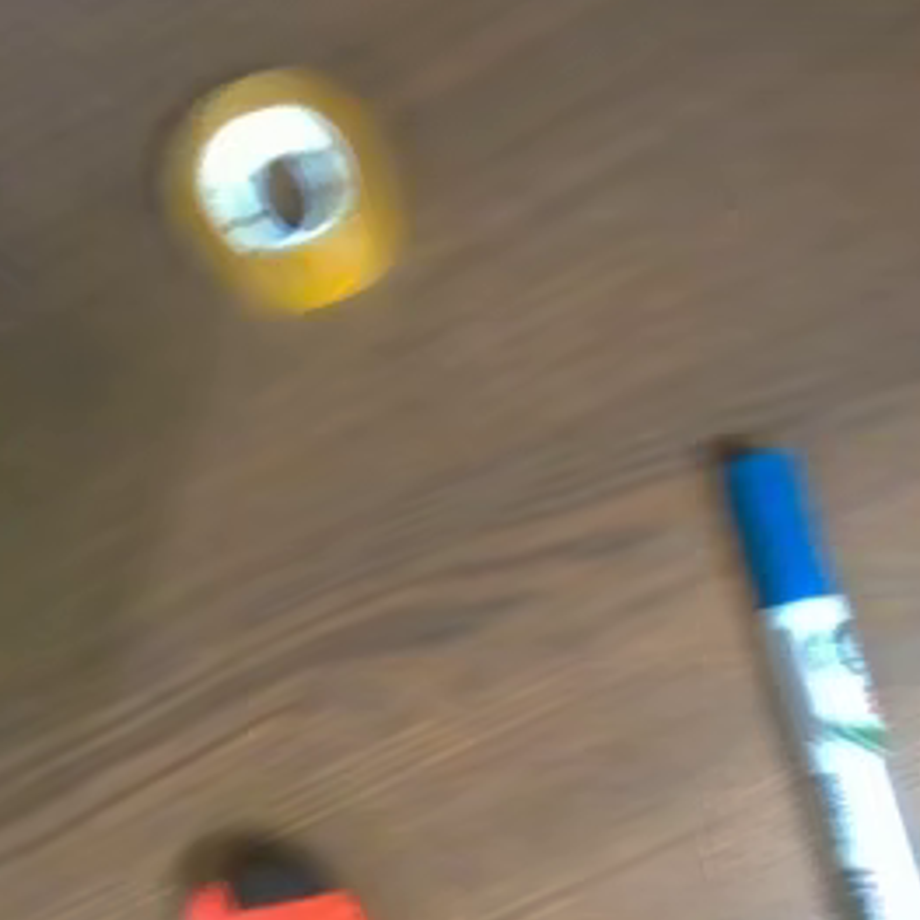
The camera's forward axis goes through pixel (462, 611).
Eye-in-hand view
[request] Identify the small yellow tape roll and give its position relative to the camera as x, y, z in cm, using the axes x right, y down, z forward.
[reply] [-4.9, -11.6, 30.8]
